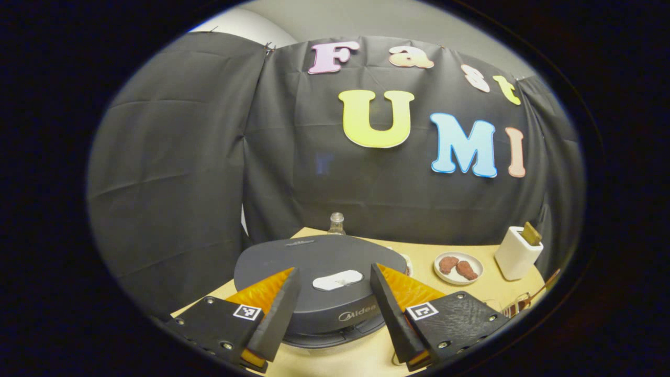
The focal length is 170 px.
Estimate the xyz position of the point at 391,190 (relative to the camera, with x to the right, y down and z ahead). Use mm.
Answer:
(243, 1, 704)

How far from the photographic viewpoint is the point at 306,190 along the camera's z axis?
803 mm

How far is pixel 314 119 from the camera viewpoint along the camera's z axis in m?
0.735

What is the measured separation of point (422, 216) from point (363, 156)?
1.352 ft

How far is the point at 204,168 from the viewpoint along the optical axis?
0.623m

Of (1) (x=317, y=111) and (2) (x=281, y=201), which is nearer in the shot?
(1) (x=317, y=111)

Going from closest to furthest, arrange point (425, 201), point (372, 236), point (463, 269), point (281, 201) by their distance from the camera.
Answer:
point (463, 269) < point (425, 201) < point (372, 236) < point (281, 201)

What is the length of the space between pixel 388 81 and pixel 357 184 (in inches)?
23.80

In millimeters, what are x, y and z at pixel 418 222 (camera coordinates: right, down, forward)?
(382, 168, 692)

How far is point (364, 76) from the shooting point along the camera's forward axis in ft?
2.112

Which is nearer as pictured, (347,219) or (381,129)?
(381,129)

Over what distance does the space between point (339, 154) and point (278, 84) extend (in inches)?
25.10

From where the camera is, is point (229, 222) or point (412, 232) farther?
point (229, 222)

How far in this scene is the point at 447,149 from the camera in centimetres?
60.4

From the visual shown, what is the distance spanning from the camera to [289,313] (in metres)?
0.089

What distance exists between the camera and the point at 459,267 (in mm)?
399

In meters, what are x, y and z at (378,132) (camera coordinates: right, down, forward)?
(0.185, -0.284, 0.665)

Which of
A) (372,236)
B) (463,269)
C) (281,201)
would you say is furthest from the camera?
(281,201)

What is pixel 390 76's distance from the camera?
611 millimetres

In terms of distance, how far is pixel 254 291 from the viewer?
0.306 feet

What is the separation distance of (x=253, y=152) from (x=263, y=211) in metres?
0.381

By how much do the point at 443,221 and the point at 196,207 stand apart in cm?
118.0

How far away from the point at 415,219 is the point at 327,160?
0.509m
